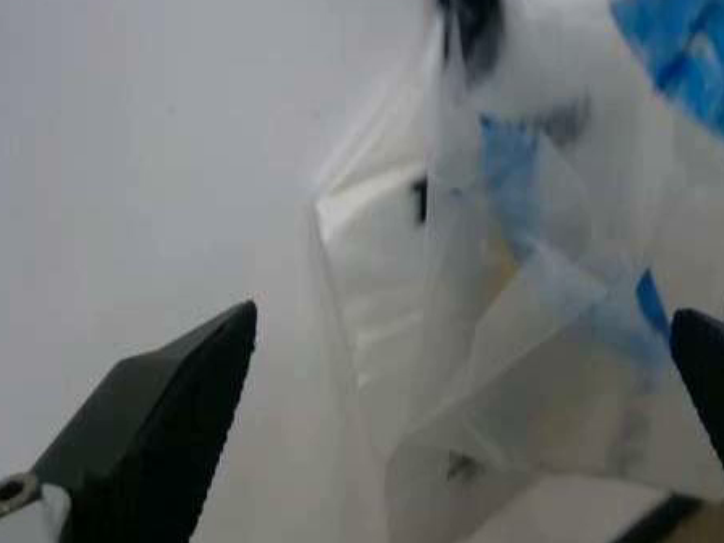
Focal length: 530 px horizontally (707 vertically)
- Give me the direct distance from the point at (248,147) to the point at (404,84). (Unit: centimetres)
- 11.5 centimeters
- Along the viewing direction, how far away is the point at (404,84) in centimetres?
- 38.4 centimeters
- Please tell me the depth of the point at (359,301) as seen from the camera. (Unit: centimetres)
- 39.2 centimeters
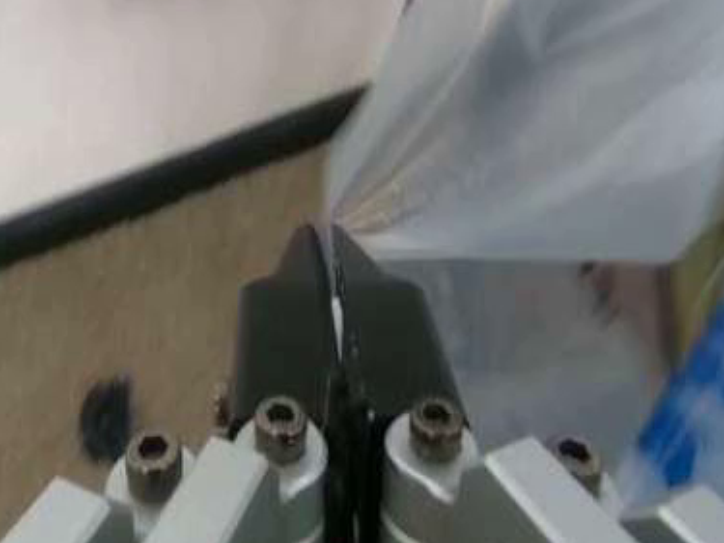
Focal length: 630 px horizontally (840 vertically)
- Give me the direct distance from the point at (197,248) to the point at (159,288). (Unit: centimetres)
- 4.7 centimeters
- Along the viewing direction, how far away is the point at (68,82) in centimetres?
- 40.6 centimeters
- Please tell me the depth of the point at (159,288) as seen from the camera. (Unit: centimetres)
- 54.8 centimeters
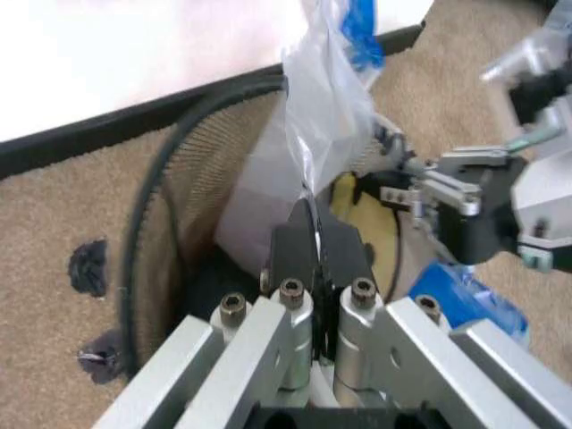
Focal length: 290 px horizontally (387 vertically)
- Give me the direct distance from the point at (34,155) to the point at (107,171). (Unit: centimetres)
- 8.6 centimeters
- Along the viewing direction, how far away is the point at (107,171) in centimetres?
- 43.7 centimeters
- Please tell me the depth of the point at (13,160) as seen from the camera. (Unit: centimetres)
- 38.1 centimeters
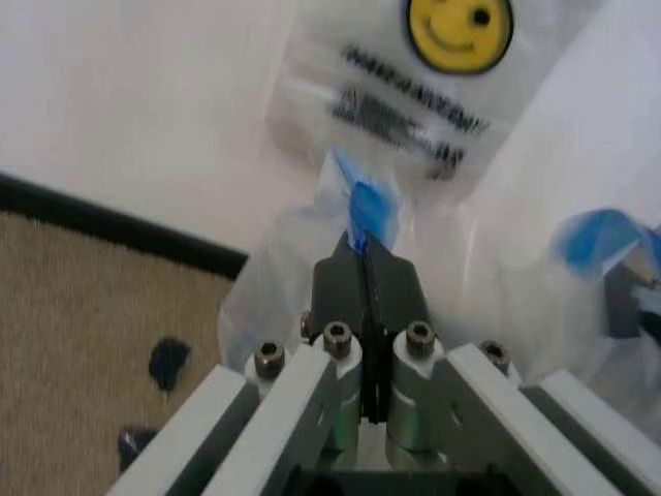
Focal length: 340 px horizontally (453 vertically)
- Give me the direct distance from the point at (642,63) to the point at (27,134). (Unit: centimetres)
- 77.7 centimeters
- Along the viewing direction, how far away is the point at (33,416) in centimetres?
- 37.4 centimeters
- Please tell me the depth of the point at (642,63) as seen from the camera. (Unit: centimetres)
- 42.0 centimeters
